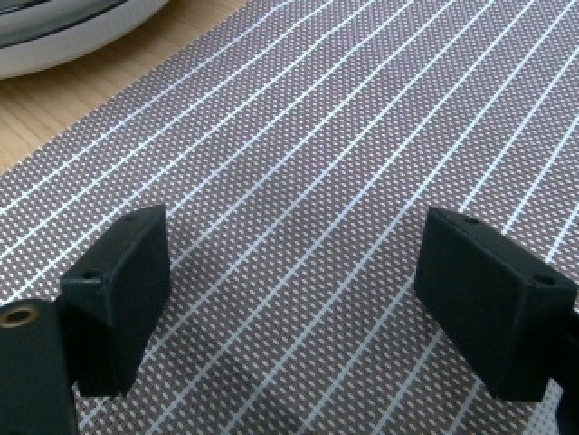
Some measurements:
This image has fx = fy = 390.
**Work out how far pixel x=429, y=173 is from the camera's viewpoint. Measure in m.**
0.127

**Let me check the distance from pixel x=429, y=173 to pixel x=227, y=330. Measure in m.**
0.078

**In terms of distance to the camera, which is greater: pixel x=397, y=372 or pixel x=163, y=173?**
pixel x=163, y=173

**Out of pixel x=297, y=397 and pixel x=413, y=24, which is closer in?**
pixel x=297, y=397

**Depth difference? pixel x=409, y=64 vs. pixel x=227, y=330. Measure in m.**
0.053

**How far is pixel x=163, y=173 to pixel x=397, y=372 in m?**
0.086

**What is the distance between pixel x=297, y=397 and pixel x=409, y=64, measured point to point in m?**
0.123

